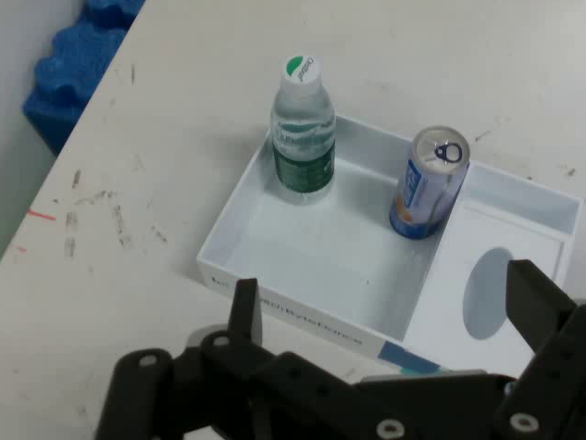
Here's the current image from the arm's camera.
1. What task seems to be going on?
Packing or unpacking drinks
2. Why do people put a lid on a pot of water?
A lid traps heat, so the water boils faster.
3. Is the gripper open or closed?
Open
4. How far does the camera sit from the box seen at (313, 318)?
50.0 cm.
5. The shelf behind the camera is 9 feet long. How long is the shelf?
The shelf is 9 feet long.
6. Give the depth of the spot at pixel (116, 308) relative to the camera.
55.6 cm.
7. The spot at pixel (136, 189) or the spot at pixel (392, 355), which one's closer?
The spot at pixel (392, 355).
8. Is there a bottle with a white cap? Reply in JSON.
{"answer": "yes"}
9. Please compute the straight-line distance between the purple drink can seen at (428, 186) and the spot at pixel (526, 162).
20.2 cm.
